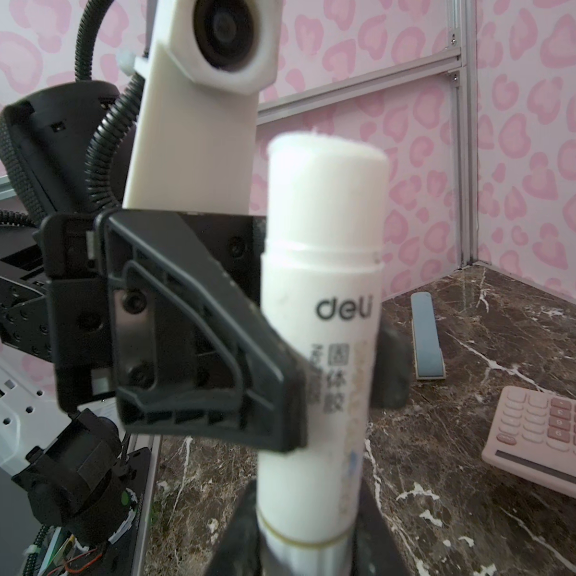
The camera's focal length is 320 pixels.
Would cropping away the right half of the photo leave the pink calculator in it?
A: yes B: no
B
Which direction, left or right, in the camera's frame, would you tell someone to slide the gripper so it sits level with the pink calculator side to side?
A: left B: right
B
